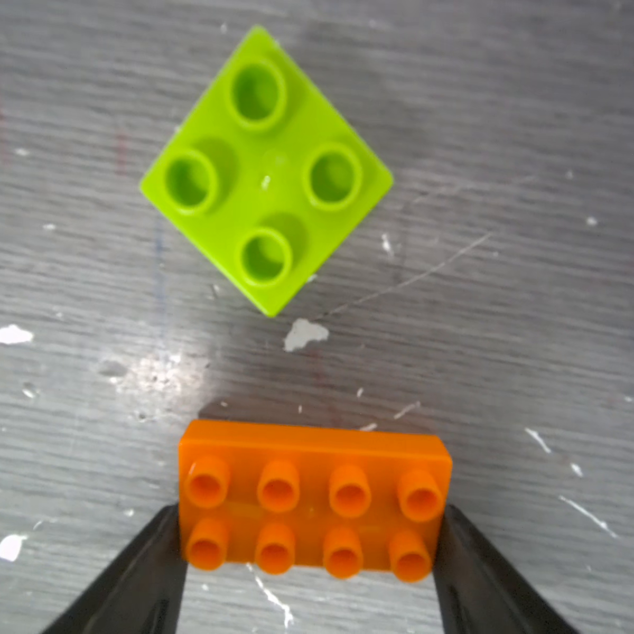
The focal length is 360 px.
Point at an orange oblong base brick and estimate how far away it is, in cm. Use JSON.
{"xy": [332, 498], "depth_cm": 7.8}
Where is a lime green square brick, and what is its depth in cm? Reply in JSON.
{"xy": [266, 179], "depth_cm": 5.8}
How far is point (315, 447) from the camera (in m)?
0.08
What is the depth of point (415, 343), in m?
0.08
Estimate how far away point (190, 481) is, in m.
0.08
